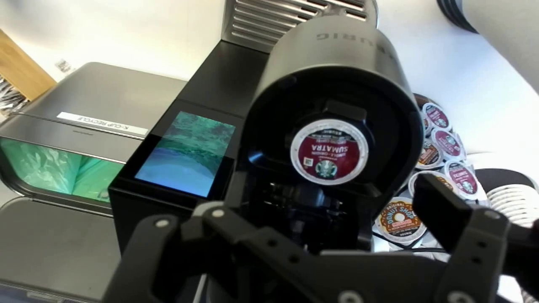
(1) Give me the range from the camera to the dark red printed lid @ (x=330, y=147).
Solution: Roughly 192 mm.
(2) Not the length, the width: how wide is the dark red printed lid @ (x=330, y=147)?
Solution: Roughly 48 mm.
